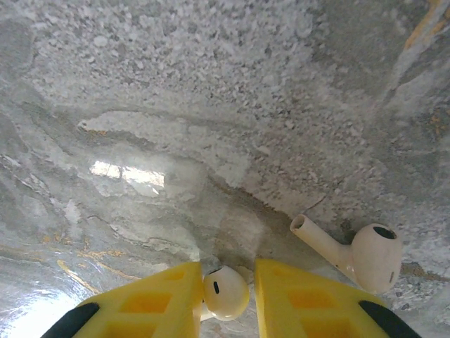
Input: teleop here, will the earbud at column 226, row 289 fit between the pads at 3 cm open? (yes/no)
Output: Yes
Input: camera to the earbud at column 226, row 289 distance pls
Use cm. No need to be exact.
Output: 8 cm
